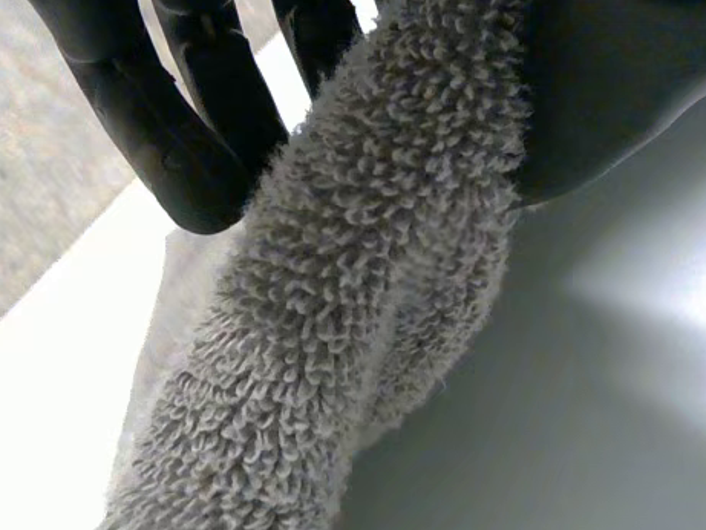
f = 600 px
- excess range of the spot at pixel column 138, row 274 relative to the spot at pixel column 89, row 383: 8 cm
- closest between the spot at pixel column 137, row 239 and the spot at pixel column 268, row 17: the spot at pixel column 137, row 239
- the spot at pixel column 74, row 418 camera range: 35 cm
